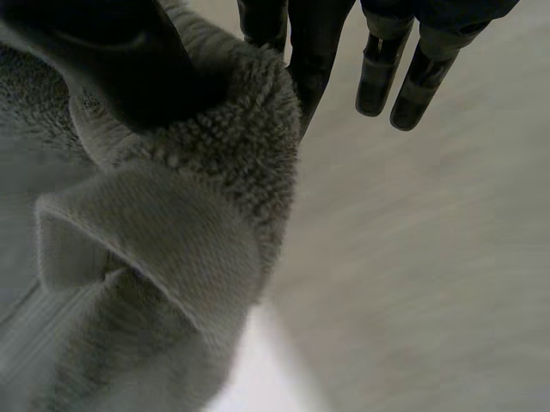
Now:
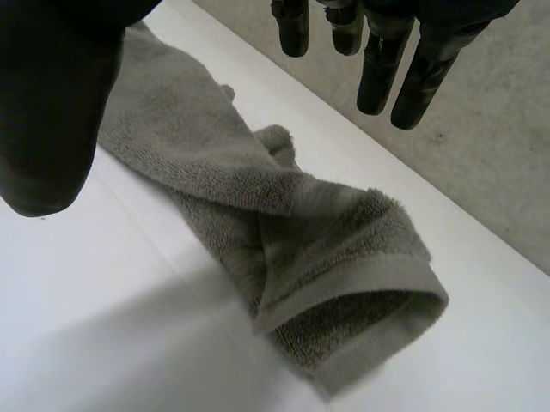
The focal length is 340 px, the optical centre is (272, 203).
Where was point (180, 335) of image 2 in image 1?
out of view
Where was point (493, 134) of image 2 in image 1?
[330, 304]
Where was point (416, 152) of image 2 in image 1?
[261, 296]
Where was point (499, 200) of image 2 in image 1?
[322, 373]
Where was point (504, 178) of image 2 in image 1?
[331, 352]
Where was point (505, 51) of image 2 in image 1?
[355, 230]
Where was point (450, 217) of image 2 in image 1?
[264, 386]
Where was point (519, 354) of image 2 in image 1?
out of view
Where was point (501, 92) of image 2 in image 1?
[344, 266]
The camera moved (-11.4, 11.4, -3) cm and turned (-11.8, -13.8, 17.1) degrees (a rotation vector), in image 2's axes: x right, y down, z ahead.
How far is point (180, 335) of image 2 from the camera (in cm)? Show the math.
Same point in image 1: out of view, so can't triangulate
Depth by eye ≈ 18.8 cm
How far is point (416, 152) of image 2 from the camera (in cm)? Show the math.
Same point in image 1: (261, 296)
Lens distortion: small
Corrected for the turn = (261, 296) rotated by (11.8, 13.8, -17.1) degrees = (360, 213)
Parallax in y = 213 - 152 = 61 px
Pixels from centre = 213 - 203 = 10 px
Depth = (focal length · move down - pixels from centre · move ahead) / parallax = (340 · 11.4 - 10 · (-3)) / 61 = (3876 - (-30)) / 61 = 3906 / 61 = 64.0 cm
